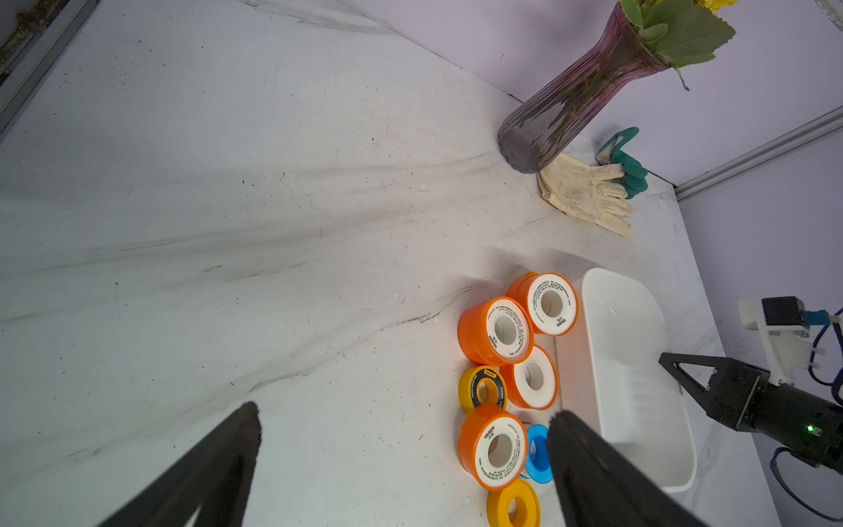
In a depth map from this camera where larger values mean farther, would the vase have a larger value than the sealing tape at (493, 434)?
yes
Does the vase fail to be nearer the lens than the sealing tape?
yes
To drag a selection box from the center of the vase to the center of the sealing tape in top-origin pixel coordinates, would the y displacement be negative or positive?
positive
